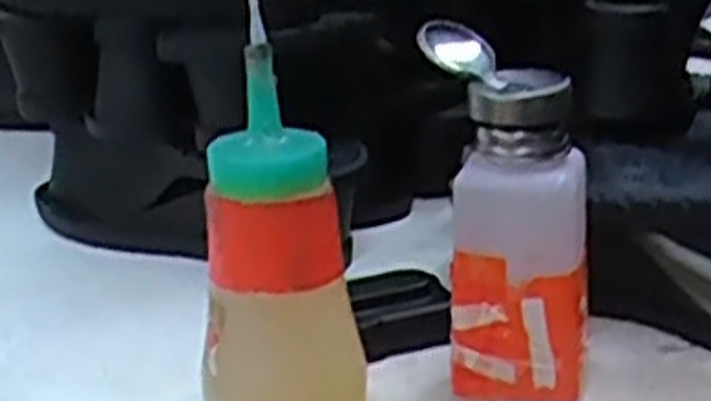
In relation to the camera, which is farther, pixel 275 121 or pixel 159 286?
pixel 159 286

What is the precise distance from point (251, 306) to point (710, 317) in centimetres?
22.4

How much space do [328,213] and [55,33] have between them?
0.957ft

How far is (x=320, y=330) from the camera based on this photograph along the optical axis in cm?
42.6

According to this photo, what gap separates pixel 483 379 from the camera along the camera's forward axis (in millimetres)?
457

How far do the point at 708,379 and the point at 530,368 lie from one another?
0.087m

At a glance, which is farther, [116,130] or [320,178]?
[116,130]

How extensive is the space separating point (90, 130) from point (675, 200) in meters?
0.345

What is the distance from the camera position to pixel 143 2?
60.6 centimetres

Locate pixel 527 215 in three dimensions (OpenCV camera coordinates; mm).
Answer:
(66, 6, 427)

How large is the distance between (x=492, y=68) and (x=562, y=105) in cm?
3.5

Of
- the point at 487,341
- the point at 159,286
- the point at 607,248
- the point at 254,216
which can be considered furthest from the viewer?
the point at 159,286

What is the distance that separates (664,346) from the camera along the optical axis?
512 millimetres

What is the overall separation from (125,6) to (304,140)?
236 millimetres

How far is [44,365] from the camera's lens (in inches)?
20.98

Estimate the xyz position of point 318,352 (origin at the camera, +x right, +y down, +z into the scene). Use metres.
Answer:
(-0.014, 0.058, 0.428)

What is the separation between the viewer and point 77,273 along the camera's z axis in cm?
63.4

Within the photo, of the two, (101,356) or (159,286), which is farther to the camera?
(159,286)

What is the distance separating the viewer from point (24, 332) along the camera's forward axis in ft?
1.840

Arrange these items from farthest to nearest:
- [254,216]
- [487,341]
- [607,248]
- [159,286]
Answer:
[159,286] → [607,248] → [487,341] → [254,216]

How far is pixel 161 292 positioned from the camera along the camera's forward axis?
0.597 m

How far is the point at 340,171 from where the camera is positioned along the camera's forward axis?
58.9cm

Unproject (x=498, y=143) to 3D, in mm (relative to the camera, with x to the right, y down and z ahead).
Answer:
(56, -22, 434)
